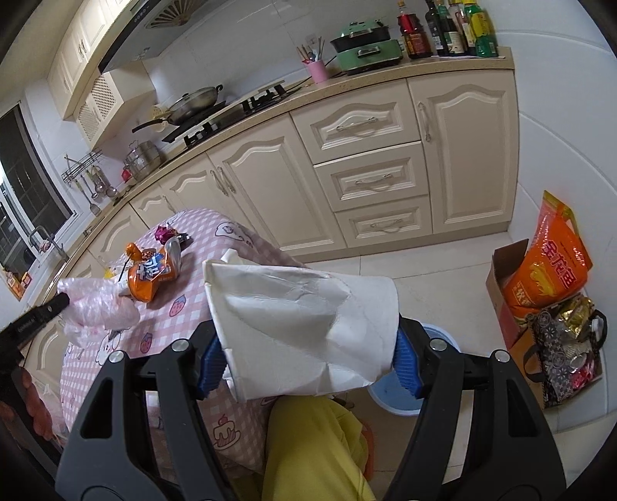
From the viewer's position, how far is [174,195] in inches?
43.03

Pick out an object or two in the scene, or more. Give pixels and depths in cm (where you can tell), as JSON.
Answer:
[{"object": "blue bin", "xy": [401, 389]}, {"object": "cardboard box", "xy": [498, 295], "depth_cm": 59.5}, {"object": "crumpled white paper cup", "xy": [300, 324], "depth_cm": 9.2}, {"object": "orange sack", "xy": [548, 266]}]

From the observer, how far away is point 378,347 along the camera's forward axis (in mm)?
88

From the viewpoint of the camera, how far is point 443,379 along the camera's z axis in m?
0.055

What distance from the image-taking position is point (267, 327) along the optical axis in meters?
0.090

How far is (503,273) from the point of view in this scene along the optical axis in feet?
2.209

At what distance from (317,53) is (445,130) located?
2.414ft

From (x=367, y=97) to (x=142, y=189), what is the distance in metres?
1.243

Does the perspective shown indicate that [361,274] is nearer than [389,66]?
No

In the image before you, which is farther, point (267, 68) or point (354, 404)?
point (267, 68)

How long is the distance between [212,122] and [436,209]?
1.068 m

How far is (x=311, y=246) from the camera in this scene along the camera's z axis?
1.164m

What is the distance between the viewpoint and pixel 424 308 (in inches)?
32.69

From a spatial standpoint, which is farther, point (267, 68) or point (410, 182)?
point (267, 68)

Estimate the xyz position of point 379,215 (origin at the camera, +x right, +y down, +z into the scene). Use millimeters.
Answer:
(287, -92, 955)

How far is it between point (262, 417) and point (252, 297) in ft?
1.164

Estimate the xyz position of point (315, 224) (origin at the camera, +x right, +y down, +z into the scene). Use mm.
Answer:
(22, -59, 1057)

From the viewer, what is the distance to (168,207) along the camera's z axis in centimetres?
116.3
